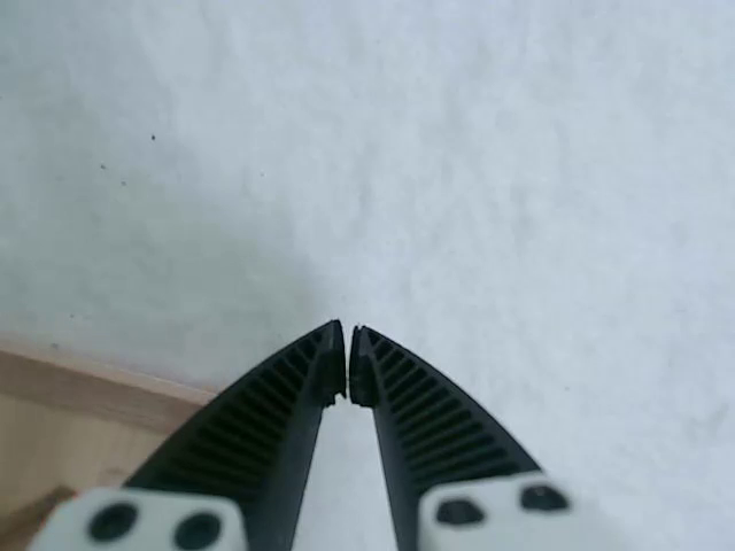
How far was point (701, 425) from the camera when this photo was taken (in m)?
0.153

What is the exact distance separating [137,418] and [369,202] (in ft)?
0.279

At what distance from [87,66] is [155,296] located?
6.0 cm

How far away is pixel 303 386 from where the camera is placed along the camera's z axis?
0.348 ft

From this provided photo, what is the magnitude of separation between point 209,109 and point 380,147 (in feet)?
0.146

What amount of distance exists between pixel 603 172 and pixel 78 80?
5.43 inches

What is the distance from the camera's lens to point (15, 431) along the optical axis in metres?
0.138

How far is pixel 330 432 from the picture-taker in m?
0.145

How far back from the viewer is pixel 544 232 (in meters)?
0.143

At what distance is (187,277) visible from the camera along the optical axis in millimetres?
137

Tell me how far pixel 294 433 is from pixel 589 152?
0.347ft

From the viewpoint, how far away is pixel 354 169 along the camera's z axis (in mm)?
137

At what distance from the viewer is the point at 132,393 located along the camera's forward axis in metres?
0.138

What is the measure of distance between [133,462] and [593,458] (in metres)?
0.130

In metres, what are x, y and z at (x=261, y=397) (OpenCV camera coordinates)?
(-0.023, 0.024, 0.102)

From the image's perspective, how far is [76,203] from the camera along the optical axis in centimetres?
13.3

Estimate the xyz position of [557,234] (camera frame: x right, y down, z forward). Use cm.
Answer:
(4.9, -1.1, 14.3)

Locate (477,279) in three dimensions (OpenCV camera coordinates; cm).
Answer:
(2.7, 0.1, 14.3)
